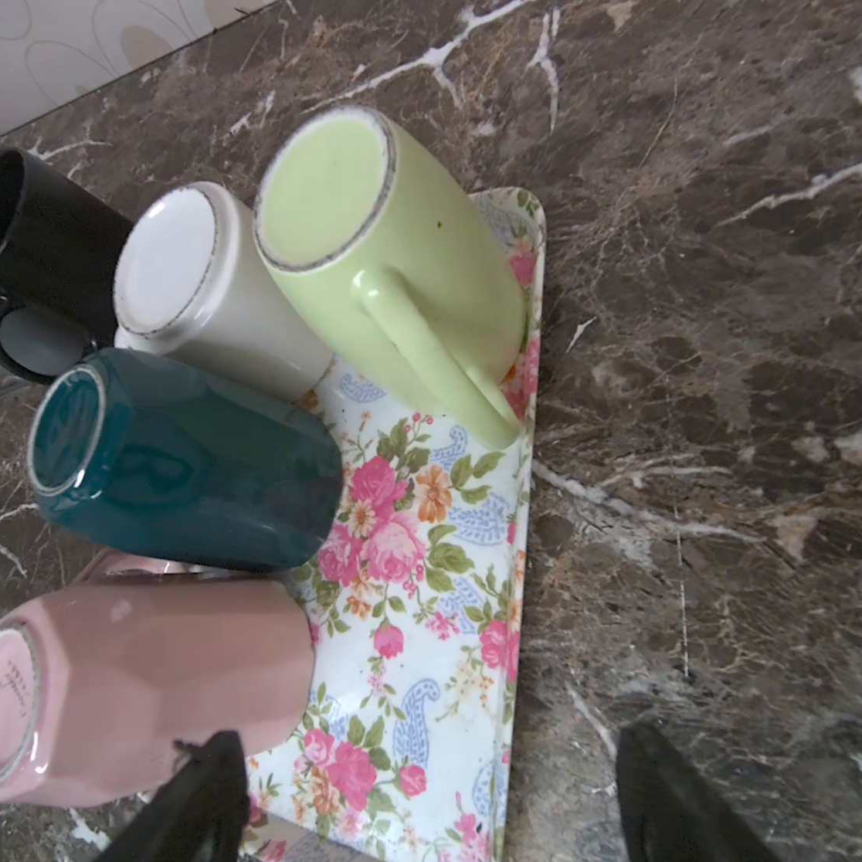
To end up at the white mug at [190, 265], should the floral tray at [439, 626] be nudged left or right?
Left

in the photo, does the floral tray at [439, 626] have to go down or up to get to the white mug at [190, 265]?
Up

